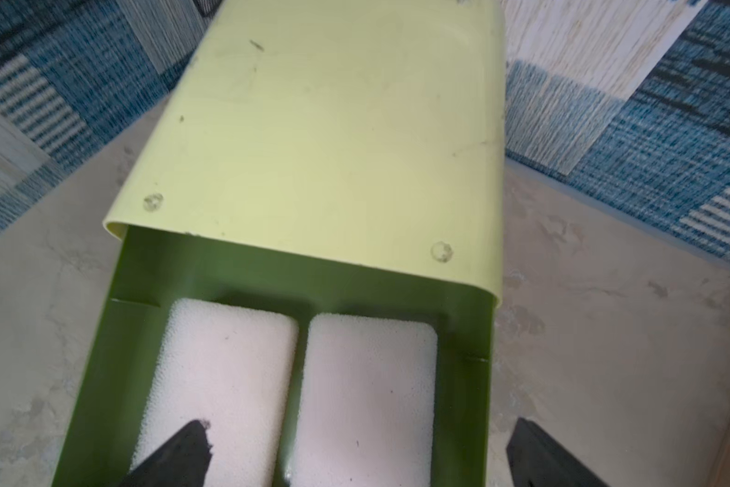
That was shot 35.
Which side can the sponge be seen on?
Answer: Left
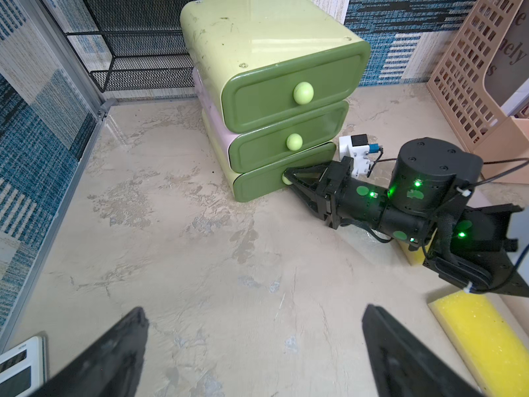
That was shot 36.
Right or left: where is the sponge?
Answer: Right
